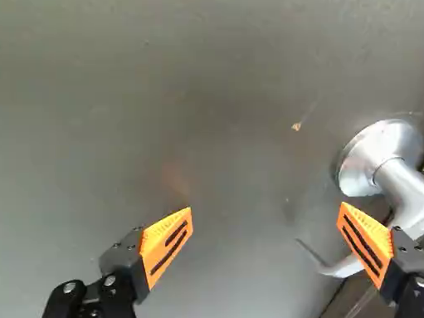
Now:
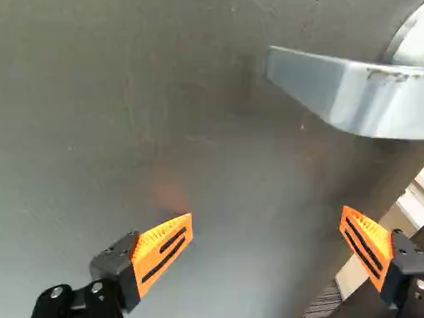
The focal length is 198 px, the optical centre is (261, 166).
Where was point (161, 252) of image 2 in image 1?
moved
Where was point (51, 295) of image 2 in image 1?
on the gripper
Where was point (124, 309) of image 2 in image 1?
on the gripper
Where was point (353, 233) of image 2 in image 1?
on the gripper
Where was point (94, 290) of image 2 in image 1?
on the gripper
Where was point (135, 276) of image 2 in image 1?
moved
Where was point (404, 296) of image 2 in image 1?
on the gripper
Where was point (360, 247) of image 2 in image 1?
on the gripper
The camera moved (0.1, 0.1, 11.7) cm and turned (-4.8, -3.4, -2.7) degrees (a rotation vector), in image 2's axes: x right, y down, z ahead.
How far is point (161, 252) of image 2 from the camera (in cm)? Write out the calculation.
Same point in image 1: it moved, so can't triangulate
Depth by eye ≈ 13.8 cm
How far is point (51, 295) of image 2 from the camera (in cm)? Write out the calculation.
Same point in image 1: it moves with the camera, so can't triangulate
Depth by eye ≈ 9.3 cm
